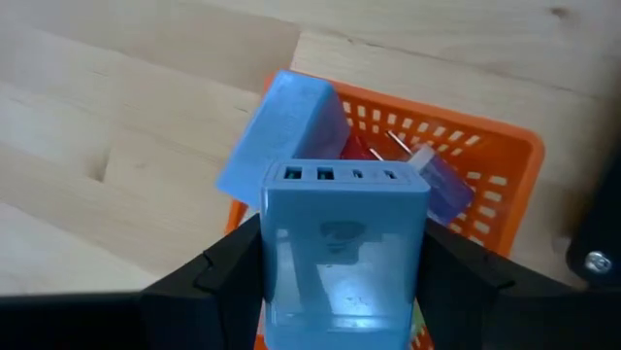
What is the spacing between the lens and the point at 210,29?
203mm

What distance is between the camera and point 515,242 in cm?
16.4

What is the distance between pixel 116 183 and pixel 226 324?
0.672 ft

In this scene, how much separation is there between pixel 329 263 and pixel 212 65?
0.548 ft

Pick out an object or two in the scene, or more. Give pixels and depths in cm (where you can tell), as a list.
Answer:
- orange tray (490, 160)
- pale blue charger block (344, 244): 8.3 cm

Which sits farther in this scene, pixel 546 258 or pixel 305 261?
pixel 546 258

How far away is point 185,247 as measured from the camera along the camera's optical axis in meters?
0.21

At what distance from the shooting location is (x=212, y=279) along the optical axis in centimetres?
6.2

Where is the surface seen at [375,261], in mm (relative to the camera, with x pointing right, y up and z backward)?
(17, -23, -83)

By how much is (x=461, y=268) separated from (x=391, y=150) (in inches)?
4.23

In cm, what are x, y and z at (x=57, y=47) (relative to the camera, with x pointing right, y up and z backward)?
(-19.0, 9.5, -23.5)

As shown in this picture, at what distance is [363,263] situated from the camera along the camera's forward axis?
84mm

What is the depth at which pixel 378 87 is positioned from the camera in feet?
0.59

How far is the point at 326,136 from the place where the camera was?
0.13 metres

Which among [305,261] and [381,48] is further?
[381,48]

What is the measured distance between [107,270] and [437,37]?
10.65 inches

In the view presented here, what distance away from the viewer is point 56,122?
9.35 inches

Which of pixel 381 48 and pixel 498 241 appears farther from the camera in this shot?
pixel 381 48
